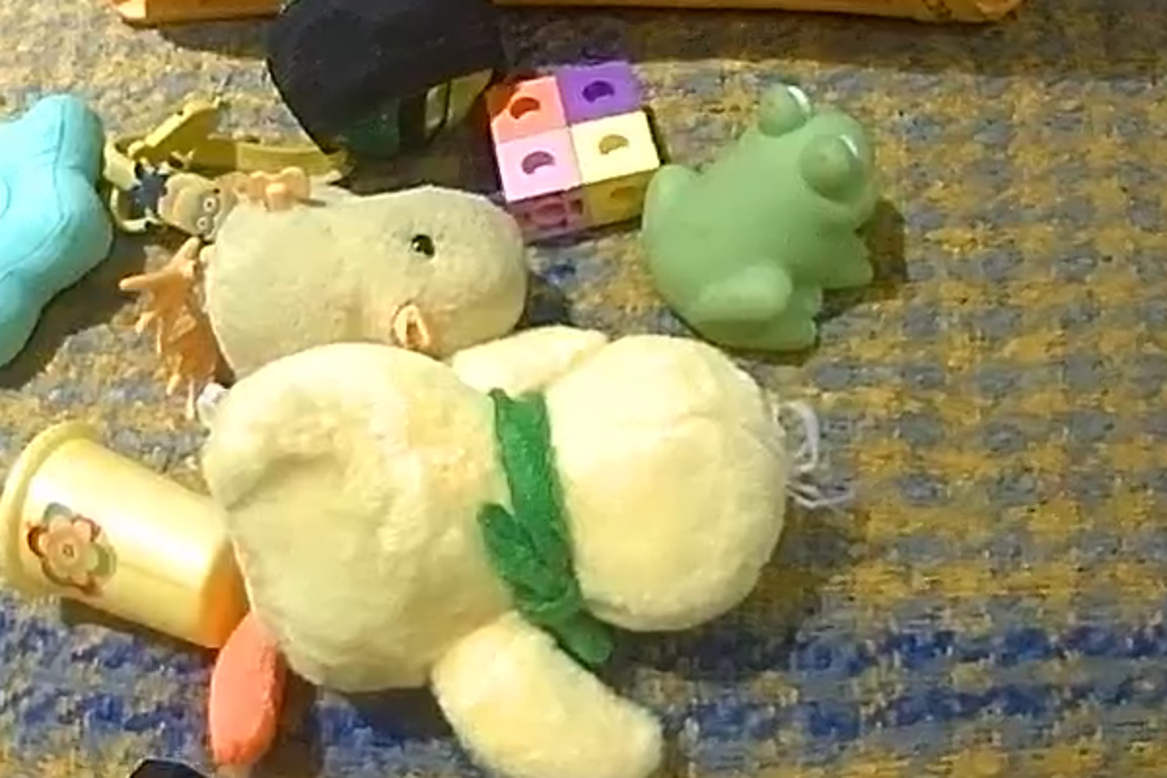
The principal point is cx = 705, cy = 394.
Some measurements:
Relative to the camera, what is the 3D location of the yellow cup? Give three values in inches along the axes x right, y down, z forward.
(-5.2, 0.9, 9.2)

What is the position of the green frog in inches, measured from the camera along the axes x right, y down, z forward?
(0.3, -1.7, 10.8)

